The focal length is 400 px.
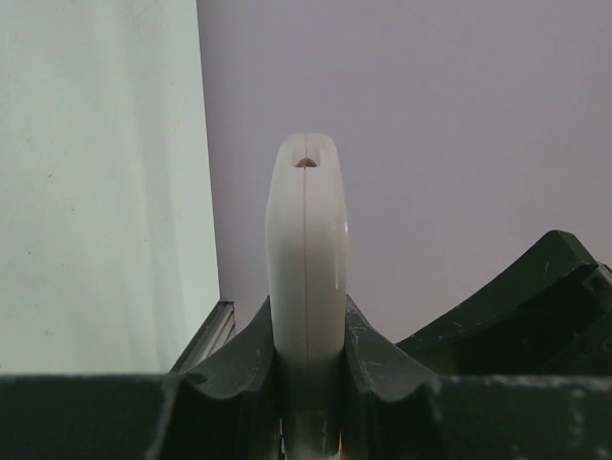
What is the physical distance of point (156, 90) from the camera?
455 millimetres

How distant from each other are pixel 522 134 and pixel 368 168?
27.2 cm

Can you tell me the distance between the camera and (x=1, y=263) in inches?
9.07

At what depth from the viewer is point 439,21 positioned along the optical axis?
0.666 metres

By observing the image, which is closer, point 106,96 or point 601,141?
point 106,96

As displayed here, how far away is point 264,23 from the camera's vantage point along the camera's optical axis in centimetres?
68.3

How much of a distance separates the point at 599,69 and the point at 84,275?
0.810 metres

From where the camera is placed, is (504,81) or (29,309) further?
(504,81)

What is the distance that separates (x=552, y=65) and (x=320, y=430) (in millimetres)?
771

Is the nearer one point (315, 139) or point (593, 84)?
point (315, 139)

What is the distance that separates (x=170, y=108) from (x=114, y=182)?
17.7 cm

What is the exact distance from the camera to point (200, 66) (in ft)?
2.064

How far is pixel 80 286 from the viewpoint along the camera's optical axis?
1.001 ft

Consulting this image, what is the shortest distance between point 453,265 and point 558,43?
0.412 m

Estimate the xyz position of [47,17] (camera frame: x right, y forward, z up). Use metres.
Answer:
(-0.176, 0.277, 0.144)

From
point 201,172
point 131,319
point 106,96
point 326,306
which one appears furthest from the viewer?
point 201,172

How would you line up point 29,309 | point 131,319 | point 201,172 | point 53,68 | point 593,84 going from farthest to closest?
1. point 593,84
2. point 201,172
3. point 131,319
4. point 53,68
5. point 29,309

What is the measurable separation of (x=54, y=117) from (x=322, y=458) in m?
0.286

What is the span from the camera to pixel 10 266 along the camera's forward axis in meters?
0.237

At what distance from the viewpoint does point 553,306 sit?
0.162m

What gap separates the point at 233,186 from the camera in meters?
0.740

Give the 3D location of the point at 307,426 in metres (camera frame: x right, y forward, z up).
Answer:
(0.000, 0.099, -0.049)

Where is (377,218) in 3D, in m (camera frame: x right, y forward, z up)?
(0.131, 0.732, 0.020)
